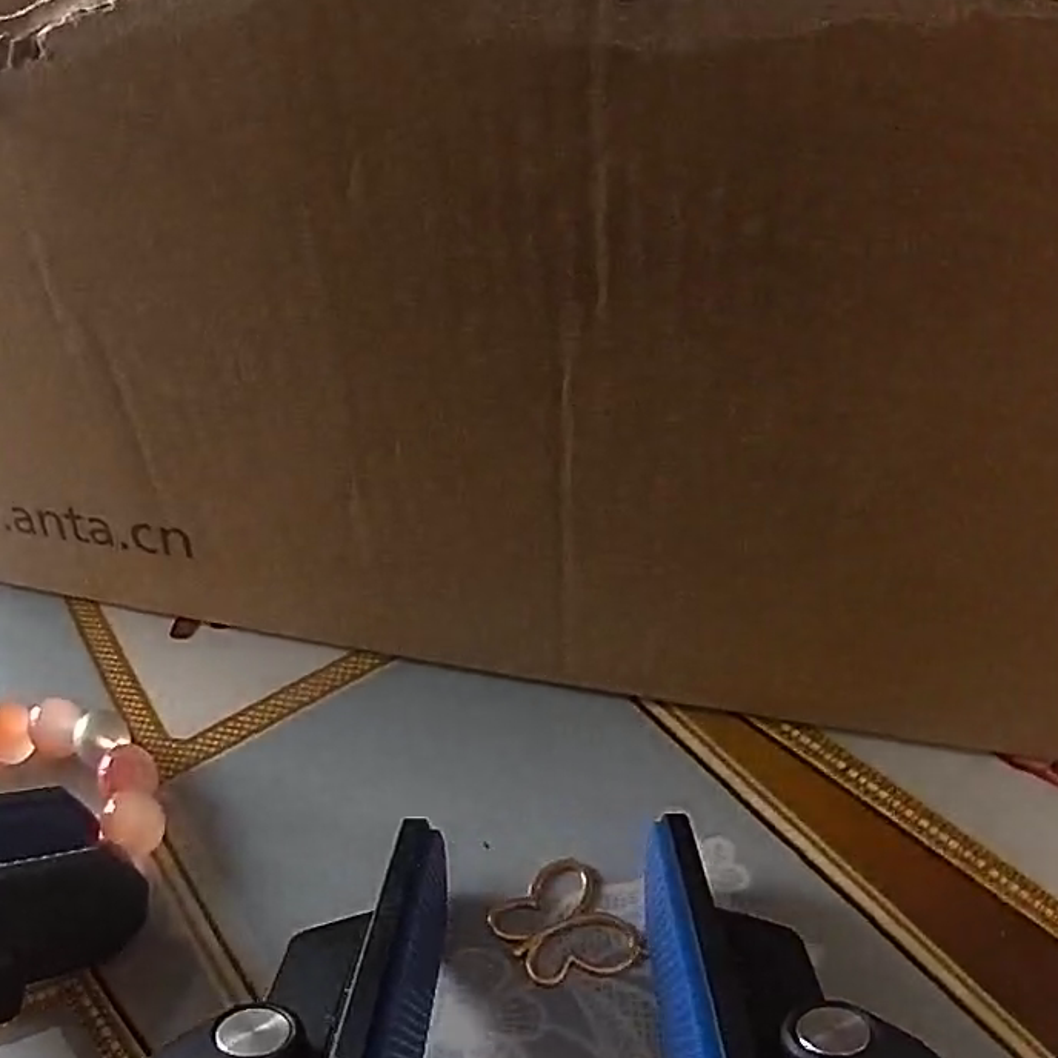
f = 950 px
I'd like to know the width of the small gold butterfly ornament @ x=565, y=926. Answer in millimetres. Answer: The small gold butterfly ornament @ x=565, y=926: about 13 millimetres.
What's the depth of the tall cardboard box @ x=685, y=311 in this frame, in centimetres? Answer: Somewhere near 9.6 centimetres.
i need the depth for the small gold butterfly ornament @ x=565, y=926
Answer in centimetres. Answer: 12.4 centimetres or so.
